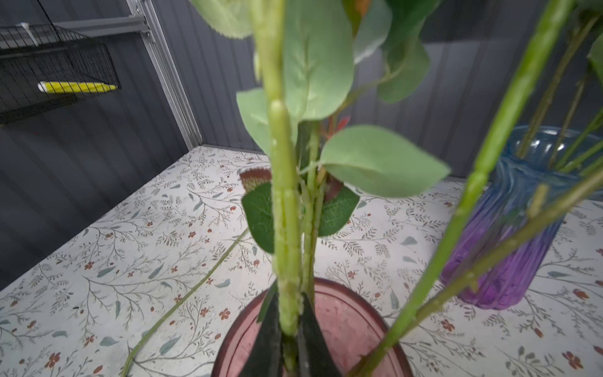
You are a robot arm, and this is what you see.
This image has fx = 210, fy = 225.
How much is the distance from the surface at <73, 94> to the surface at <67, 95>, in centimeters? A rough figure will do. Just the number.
1

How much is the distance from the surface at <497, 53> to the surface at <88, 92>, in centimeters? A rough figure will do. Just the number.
79

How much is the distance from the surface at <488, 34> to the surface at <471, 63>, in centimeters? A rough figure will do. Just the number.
4

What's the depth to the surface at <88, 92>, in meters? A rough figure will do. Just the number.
0.42

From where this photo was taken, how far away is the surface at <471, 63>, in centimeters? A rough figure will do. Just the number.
41

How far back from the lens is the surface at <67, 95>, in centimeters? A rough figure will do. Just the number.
39

